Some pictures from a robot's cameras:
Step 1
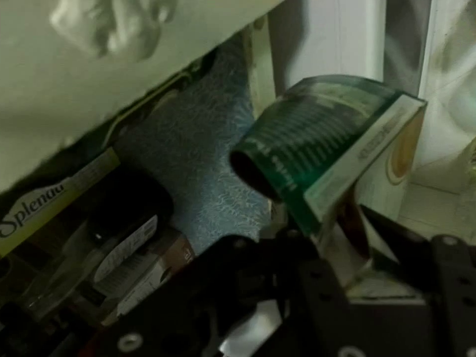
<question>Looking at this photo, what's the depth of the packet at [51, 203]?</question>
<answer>About 372 mm.</answer>
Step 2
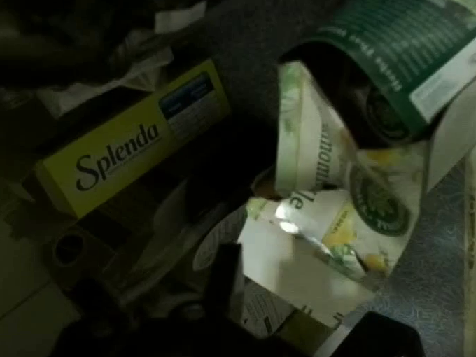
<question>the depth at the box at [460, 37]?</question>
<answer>About 174 mm.</answer>
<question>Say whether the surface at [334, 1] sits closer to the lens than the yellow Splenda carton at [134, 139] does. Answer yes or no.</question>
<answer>Yes.</answer>
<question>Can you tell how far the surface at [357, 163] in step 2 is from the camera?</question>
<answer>About 174 mm.</answer>
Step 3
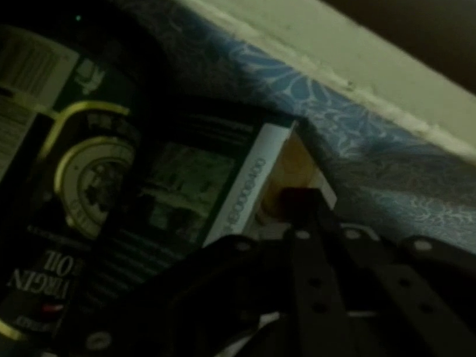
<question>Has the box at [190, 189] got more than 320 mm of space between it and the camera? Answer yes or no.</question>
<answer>No.</answer>
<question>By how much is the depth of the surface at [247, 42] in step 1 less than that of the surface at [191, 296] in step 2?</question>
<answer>140 mm.</answer>
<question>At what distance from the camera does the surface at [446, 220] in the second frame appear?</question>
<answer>About 317 mm.</answer>
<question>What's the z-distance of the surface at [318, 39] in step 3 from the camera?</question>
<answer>About 130 mm.</answer>
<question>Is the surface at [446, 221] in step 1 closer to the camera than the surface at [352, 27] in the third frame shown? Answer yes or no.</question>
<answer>No.</answer>
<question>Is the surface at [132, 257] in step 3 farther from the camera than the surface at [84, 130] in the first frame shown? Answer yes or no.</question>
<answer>Yes.</answer>
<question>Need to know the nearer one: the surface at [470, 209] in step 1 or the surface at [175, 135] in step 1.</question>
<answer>The surface at [175, 135] in step 1.</answer>
